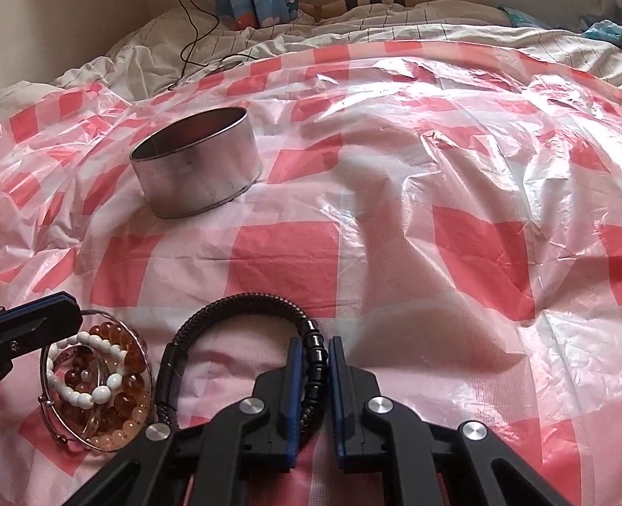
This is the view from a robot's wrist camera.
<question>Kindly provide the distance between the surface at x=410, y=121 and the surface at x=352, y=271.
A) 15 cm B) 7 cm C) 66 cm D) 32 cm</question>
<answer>A</answer>
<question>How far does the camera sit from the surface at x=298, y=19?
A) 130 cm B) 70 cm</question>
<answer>B</answer>
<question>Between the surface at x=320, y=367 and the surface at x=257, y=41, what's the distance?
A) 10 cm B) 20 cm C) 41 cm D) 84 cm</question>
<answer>D</answer>
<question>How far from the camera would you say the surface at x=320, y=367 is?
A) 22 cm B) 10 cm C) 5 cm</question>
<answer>B</answer>
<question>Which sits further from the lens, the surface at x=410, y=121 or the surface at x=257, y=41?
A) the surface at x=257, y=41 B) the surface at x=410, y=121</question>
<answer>A</answer>
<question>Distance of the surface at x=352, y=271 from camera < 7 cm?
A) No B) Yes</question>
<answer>A</answer>
